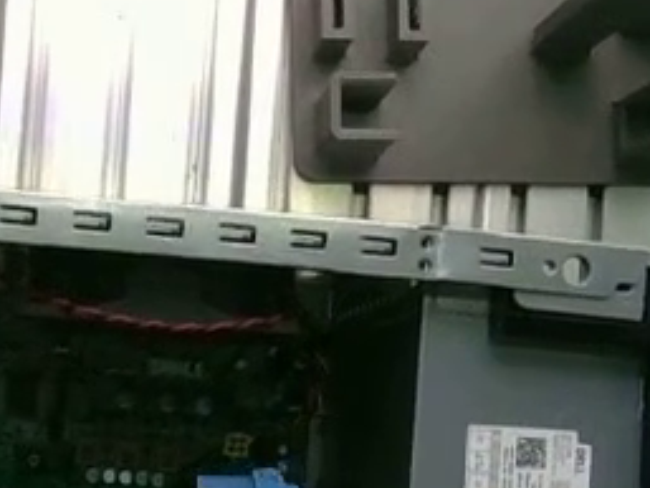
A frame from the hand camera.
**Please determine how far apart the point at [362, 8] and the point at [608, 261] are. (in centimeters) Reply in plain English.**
Straight-line distance, the point at [362, 8] to the point at [608, 261]: 22.1 cm.

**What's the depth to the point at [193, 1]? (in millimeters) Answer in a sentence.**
The point at [193, 1] has a depth from the camera of 499 mm.

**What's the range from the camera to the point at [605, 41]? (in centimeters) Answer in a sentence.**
Looking through the camera, the point at [605, 41] is about 52.6 cm away.

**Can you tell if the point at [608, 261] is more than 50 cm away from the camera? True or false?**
False.

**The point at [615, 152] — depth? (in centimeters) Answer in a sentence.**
The point at [615, 152] lies at roughly 51.9 cm from the camera.

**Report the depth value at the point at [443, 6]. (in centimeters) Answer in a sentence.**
The point at [443, 6] has a depth from the camera of 51.2 cm.

